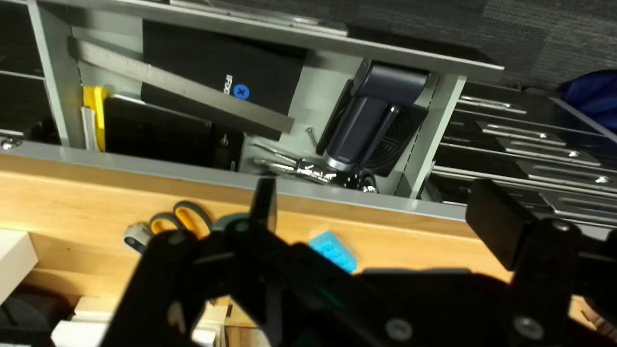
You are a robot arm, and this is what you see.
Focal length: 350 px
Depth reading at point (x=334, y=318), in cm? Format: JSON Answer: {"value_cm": 7.5}
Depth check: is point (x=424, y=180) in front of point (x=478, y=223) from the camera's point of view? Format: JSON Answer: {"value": false}
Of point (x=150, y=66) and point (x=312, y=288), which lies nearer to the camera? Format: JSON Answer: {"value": "point (x=312, y=288)"}
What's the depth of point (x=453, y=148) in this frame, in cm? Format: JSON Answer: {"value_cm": 70.3}
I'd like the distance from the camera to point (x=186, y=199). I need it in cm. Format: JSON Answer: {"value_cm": 44.5}
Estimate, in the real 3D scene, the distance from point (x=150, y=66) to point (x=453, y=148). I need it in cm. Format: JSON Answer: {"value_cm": 55.9}
